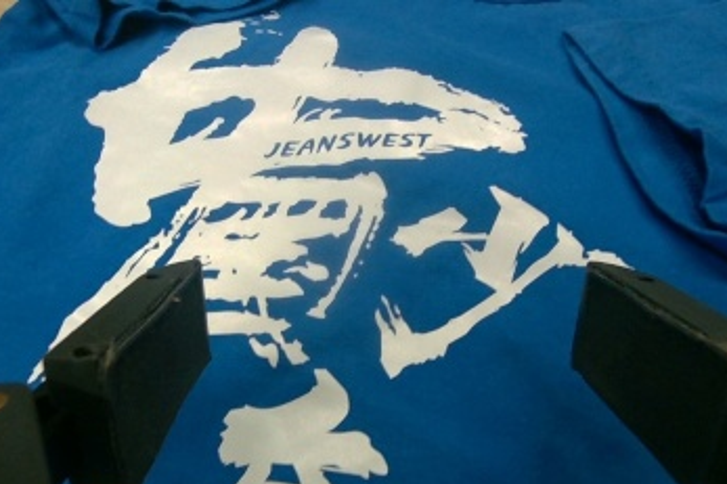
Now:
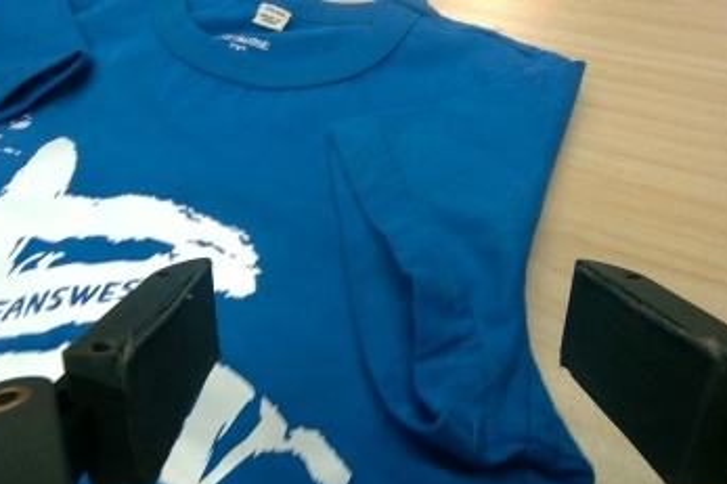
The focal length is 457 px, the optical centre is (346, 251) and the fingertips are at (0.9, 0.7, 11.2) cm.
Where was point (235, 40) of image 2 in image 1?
out of view
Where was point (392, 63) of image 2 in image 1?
out of view
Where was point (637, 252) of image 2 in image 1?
out of view
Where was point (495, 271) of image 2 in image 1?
out of view
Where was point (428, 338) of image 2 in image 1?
[718, 182]
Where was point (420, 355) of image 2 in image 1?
[709, 197]
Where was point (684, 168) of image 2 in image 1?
out of view
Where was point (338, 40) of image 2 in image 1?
out of view
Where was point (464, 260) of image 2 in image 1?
out of view
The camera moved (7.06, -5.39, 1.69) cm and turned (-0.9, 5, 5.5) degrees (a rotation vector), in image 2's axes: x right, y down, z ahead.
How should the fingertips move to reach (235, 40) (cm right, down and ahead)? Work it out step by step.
In image 1: out of view, so can't triangulate
Depth by eye ≈ 20.3 cm
Right of the camera = (x - centre x) · depth / focal length = (235 - 346) · 20.3 / 457 = -4.9 cm
Down from the camera = (y - centre y) · depth / focal length = (40 - 251) · 20.3 / 457 = -9.4 cm
Offset = (right, down, depth) - fingertips = (-4.9, -9.4, 20.3) - (0.9, 0.7, 11.2) = (-5.8, -10.1, 9.1) cm
Would the fingertips close on that exact spot? no
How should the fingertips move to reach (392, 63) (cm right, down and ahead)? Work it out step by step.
In image 1: out of view, so can't triangulate
Depth by eye ≈ 19.4 cm
Right of the camera = (x - centre x) · depth / focal length = (392 - 346) · 19.4 / 457 = 2.0 cm
Down from the camera = (y - centre y) · depth / focal length = (63 - 251) · 19.4 / 457 = -8.0 cm
Offset = (right, down, depth) - fingertips = (2.0, -8.0, 19.4) - (0.9, 0.7, 11.2) = (1.1, -8.7, 8.2) cm
Would the fingertips close on that exact spot? no
